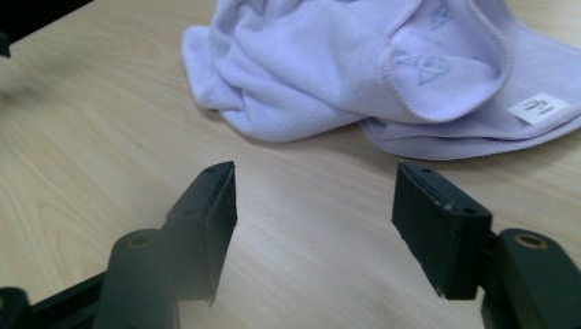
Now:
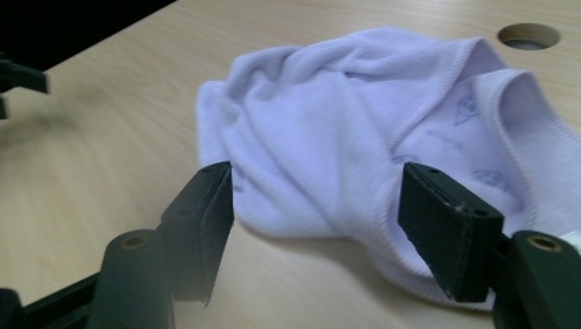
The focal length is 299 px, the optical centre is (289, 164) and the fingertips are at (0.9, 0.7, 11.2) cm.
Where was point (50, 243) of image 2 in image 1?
[46, 189]
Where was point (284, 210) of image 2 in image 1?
[288, 113]
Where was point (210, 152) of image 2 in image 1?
[204, 86]
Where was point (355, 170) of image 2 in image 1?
[355, 53]
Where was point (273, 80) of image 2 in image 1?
[259, 14]
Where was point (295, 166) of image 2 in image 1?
[293, 72]
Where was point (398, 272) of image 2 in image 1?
[396, 139]
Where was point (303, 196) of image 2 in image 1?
[305, 94]
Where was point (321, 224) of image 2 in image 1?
[327, 111]
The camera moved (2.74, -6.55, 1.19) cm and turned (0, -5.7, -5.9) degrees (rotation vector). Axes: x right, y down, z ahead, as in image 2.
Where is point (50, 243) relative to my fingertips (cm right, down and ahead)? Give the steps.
Match in image 1: (46, 189)
Lens distortion: small
Corrected for the turn = (46, 189) rotated by (0, 5.7, 5.9) degrees = (91, 165)
Parallax in y = 165 - 243 = -78 px
Pixels from centre = 165 - 164 = 1 px
Depth = (focal length · move down - pixels from centre · move ahead) / parallax = (299 · (-6.55) - 1 · 1.19) / (-78) = (-1958.45 - 1.19) / (-78) = -1959.64 / (-78) = 25.1 cm
Right of the camera ≈ -20.4 cm
Down from the camera ≈ 6.7 cm
Offset = (right, down, depth) - fingertips = (-20.4, 6.7, 25.1) - (0.9, 0.7, 11.2) = (-21.3, 6.0, 13.9) cm
Would closing now pinch that exact spot? no
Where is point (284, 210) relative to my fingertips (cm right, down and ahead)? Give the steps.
Match in image 1: (288, 113)
Lens distortion: small
Corrected for the turn = (288, 113) rotated by (0, 5.7, 5.9) degrees = (323, 114)
Parallax in y = 114 - 210 = -96 px
Pixels from centre = 114 - 164 = -50 px
Depth = (focal length · move down - pixels from centre · move ahead) / parallax = (299 · (-6.55) - (-50) · 1.19) / (-96) = (-1958.45 - (-59.5)) / (-96) = -1898.95 / (-96) = 19.8 cm
Right of the camera = (x - centre x) · depth / focal length = (284 - 289) · 19.8 / 299 = -0.3 cm
Down from the camera = (y - centre y) · depth / focal length = (210 - 164) · 19.8 / 299 = 3.0 cm
Offset = (right, down, depth) - fingertips = (-0.3, 3.0, 19.8) - (0.9, 0.7, 11.2) = (-1.2, 2.3, 8.6) cm
Would closing now pinch that exact spot? no
